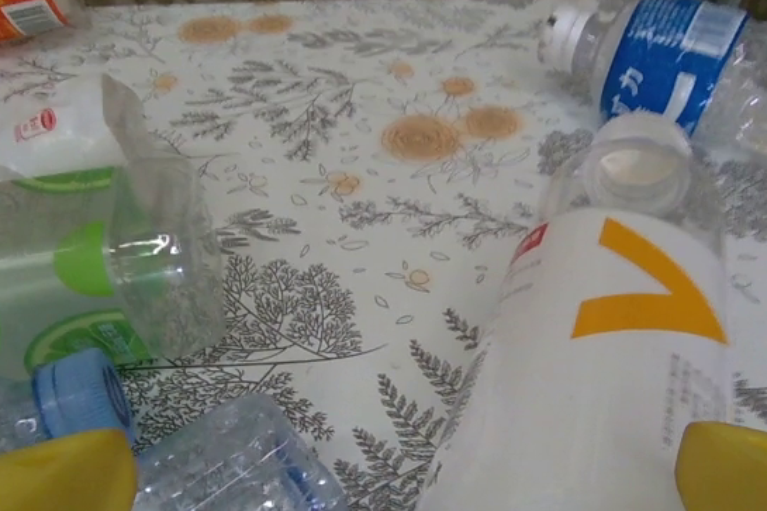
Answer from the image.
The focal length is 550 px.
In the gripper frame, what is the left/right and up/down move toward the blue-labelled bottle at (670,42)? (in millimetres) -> Right 123 mm; up 51 mm
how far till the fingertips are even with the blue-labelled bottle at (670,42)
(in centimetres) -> 19.2 cm
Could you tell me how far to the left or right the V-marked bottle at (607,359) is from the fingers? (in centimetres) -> Right 4.5 cm
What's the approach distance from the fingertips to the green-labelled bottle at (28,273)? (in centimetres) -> 6.4 cm
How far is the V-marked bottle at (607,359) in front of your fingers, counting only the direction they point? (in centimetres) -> 2.9 cm
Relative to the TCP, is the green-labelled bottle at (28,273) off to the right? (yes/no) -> No
